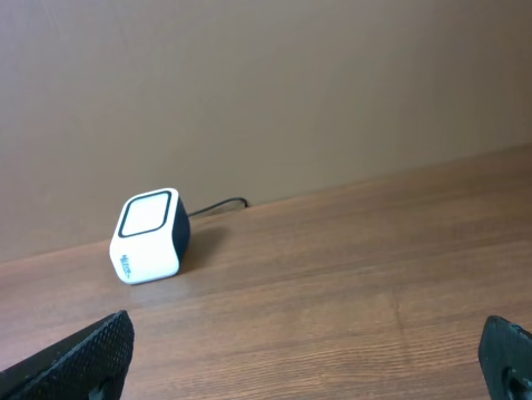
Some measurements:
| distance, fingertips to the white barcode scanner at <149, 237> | 437 mm |
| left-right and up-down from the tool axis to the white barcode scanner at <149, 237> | left: 211 mm; down: 174 mm |
